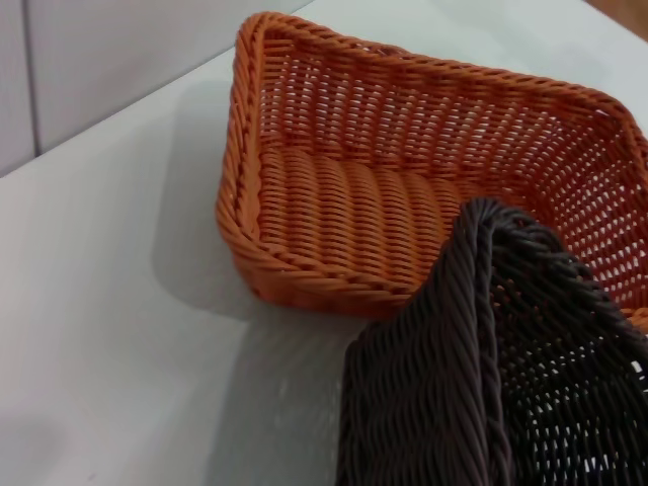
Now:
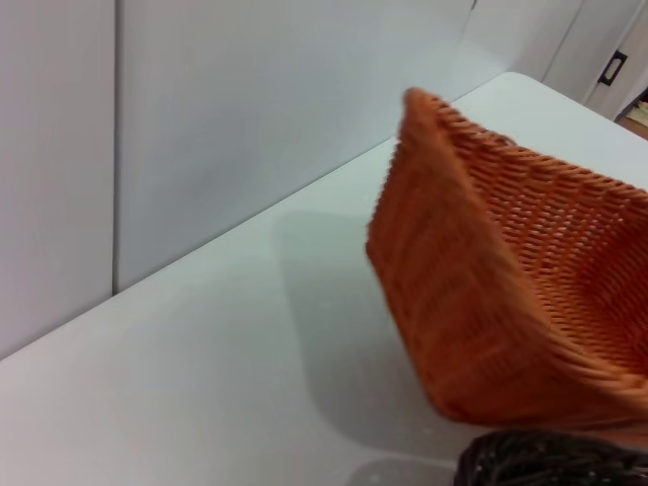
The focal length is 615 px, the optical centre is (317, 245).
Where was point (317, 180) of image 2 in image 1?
hidden
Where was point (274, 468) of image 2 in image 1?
[198, 345]
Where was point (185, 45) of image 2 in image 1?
out of view
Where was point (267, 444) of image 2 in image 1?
[191, 323]
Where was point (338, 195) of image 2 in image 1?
hidden
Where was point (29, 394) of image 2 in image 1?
out of view
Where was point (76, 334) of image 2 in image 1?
out of view
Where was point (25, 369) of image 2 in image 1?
out of view
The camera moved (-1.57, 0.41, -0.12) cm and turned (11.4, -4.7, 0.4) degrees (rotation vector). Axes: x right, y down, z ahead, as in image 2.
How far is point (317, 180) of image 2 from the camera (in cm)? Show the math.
Same point in image 1: hidden, so can't triangulate
Depth by eye: about 54.4 cm
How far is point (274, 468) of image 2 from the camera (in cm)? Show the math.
Same point in image 1: (198, 345)
Lens distortion: small
Corrected for the turn = (198, 345) rotated by (-11.4, 4.7, -0.4) degrees = (246, 475)
Parallax in x = 246 - 274 = -28 px
Pixels from centre = 246 - 317 = -71 px
Depth = (focal length * move right - pixels from centre * move ahead) / parallax = (615 * (-1.57) - (-71) * (-0.12)) / (-28) = (-965.55 - 8.52) / (-28) = -974.07 / (-28) = 34.8 cm
